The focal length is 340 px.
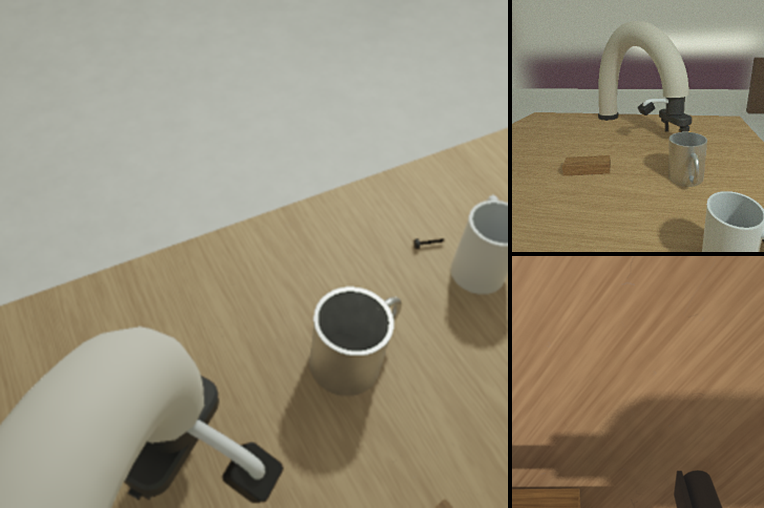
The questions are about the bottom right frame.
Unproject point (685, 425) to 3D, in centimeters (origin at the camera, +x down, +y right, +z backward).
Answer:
(1.7, 1.9, -13.5)

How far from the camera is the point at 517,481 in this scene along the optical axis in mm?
141

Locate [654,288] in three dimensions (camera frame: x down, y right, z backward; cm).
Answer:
(-3.0, 0.5, -10.9)

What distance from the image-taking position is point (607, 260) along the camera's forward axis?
0.338 feet

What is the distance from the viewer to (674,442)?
13.8 centimetres

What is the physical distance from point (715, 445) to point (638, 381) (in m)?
0.044

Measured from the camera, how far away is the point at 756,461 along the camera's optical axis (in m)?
0.146

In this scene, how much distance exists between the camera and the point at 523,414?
12.6 centimetres

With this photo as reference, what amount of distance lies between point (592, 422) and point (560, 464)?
0.083 feet

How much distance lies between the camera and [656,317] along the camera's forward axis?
11.3 centimetres

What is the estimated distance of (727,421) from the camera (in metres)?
0.135

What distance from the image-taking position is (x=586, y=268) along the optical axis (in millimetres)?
103

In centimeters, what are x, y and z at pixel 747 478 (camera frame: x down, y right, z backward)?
(4.1, 4.6, -15.0)

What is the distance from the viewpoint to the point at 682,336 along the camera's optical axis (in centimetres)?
11.7
